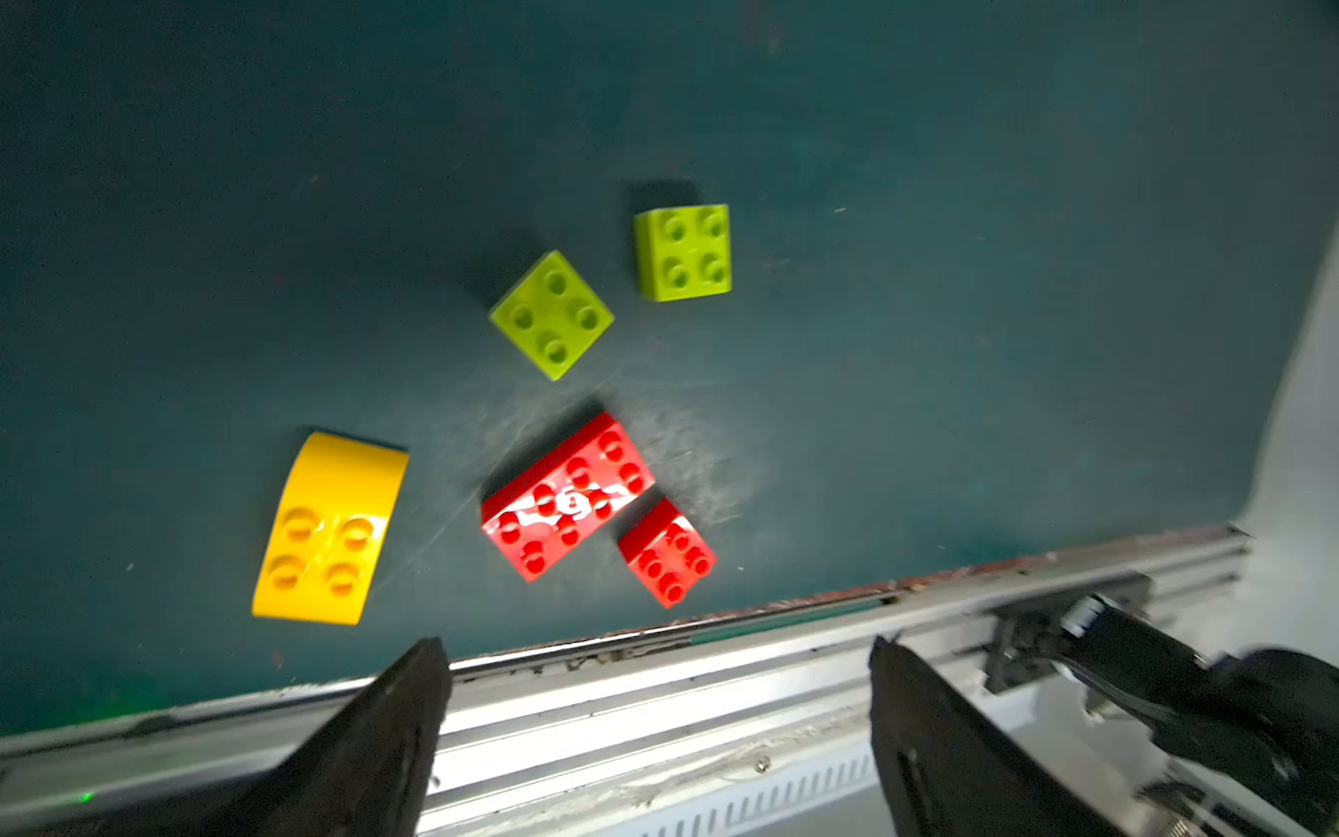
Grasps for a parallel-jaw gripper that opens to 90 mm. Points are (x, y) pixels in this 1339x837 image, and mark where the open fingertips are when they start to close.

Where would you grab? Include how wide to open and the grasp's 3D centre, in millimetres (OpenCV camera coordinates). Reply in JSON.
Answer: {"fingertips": [[498, 368], [597, 262]], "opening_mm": 54, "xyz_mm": [-43, -32, 178]}

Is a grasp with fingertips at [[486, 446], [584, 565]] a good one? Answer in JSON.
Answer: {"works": true}

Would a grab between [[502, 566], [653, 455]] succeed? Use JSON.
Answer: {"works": true}

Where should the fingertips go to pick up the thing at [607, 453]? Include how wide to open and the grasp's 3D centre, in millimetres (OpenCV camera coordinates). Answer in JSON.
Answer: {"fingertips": [[524, 435], [601, 534]], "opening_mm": 54, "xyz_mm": [-41, 32, 195]}

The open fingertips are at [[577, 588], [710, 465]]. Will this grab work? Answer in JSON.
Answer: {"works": true}

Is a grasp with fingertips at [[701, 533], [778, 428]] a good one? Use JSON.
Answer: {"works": false, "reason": "finger_hits_object"}

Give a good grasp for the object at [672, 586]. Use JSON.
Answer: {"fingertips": [[619, 588], [706, 506]]}

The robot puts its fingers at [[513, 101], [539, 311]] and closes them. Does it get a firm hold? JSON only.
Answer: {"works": false, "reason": "misses"}

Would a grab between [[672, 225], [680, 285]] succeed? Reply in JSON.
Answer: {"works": false, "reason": "too_narrow"}

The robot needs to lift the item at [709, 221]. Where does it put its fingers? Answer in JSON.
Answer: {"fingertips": [[612, 262], [735, 248]]}

